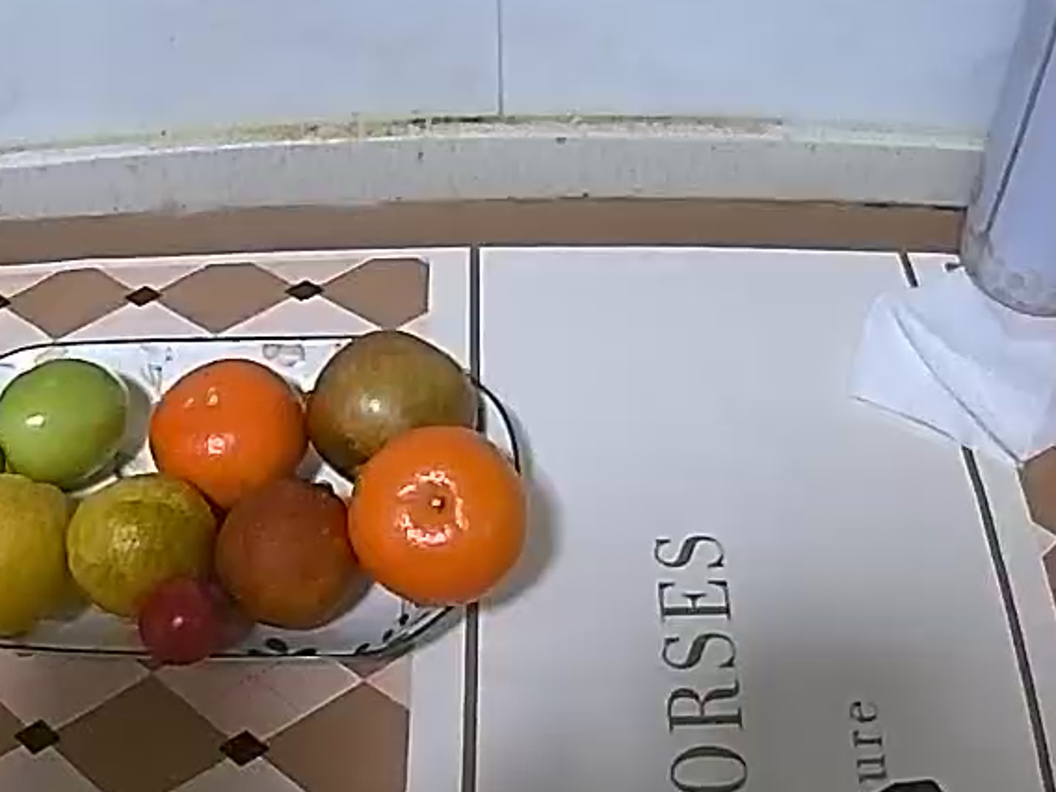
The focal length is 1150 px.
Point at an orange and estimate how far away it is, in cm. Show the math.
Location: (435, 514)
Edge pixels: (350, 514), (527, 514)
Span in pixels = 527 - 350 = 177 px
Real span ≈ 6.0 cm
Depth = focal length * real span / span in pixels = 1150 * 6.0 / 177 = 39.0 cm
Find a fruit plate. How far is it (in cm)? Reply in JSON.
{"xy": [372, 623], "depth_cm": 42.8}
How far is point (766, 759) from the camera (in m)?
0.40
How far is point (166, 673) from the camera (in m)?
0.44
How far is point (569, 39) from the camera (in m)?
0.52
